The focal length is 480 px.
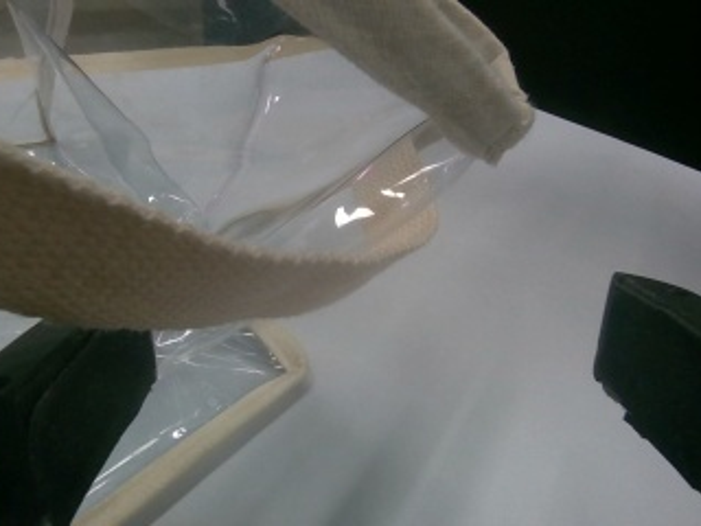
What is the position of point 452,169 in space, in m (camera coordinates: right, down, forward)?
(0.082, -0.076, 0.390)

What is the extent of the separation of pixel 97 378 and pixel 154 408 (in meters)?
0.11

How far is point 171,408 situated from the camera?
166 millimetres

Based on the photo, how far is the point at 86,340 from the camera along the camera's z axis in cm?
6.4

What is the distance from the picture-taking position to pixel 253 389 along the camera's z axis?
7.07 inches

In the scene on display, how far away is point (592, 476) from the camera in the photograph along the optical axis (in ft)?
0.62

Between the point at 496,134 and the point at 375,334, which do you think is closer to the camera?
the point at 496,134

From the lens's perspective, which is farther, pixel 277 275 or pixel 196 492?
pixel 196 492

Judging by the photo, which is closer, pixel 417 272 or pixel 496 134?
pixel 496 134

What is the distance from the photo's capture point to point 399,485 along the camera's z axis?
0.17 metres

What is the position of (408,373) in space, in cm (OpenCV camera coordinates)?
(2.5, 4.8, 20.9)

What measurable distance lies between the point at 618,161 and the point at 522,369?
0.38 meters

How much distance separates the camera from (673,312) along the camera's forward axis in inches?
3.03

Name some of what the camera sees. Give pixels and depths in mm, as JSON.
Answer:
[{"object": "strap", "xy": [79, 264], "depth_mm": 47}]

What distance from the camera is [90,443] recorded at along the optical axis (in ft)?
0.22

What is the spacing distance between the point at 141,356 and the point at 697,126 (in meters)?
0.67

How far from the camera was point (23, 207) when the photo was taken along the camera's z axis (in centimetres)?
4.0

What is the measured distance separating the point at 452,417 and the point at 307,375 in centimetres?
6.1
